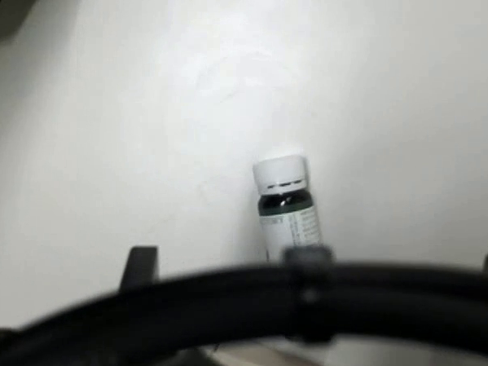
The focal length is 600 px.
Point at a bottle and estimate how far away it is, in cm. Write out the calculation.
Location: (284, 205)
Endpoints: (258, 213), (312, 203)
Size in the image = sqrt((312 - 258)^2 + (213 - 203)^2) = 55 px
Physical size: about 2.4 cm
Depth = focal length * physical size / size in the image = 600 * 2.4 / 55 = 26.2 cm
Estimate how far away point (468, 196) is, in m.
0.261
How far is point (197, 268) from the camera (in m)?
0.284
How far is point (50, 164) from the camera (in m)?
0.292
